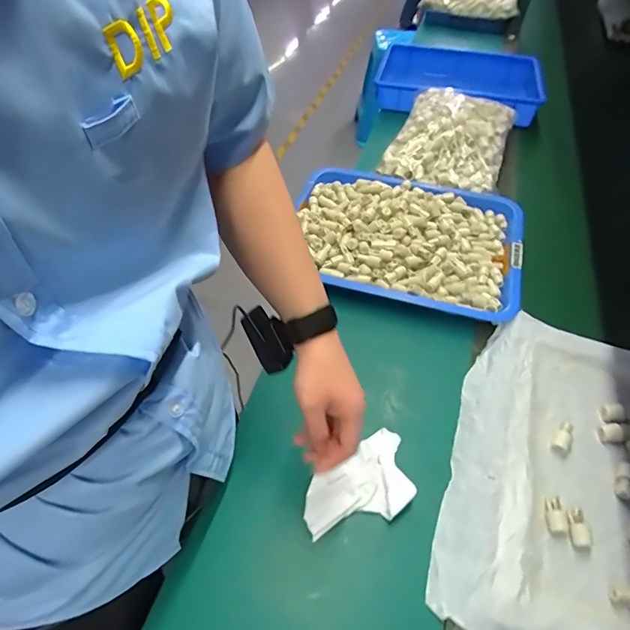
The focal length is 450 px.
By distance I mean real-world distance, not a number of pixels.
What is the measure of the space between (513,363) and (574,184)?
2.122 ft

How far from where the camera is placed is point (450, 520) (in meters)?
0.536

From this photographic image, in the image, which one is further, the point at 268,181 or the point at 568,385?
the point at 568,385

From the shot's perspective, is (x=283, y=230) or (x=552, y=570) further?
(x=552, y=570)

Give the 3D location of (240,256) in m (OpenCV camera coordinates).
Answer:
(-0.077, -0.060, 0.458)

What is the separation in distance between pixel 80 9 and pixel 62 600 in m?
0.423

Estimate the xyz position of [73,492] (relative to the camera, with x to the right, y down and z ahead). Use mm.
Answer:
(-159, 117, 294)

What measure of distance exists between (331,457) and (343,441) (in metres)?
0.022

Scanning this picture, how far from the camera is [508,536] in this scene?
0.519 m

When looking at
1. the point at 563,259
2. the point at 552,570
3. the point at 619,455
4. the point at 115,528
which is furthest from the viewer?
the point at 563,259

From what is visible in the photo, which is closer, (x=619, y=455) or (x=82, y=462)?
(x=82, y=462)

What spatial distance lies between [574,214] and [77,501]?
1.129 metres

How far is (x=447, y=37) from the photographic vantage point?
1.728 metres

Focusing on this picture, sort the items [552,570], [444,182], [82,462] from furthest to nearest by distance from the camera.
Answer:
[444,182] > [552,570] > [82,462]

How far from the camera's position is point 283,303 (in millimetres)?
444

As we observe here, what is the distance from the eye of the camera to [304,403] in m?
0.436

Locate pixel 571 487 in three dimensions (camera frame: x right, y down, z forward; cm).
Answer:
(33.1, 22.4, 57.7)

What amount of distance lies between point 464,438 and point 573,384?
0.200 meters

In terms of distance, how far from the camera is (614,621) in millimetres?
477

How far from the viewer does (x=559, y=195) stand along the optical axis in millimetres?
1106

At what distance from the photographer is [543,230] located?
3.783 ft

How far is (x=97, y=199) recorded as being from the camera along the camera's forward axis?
8.98 inches

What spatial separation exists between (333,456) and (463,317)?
15.71 inches
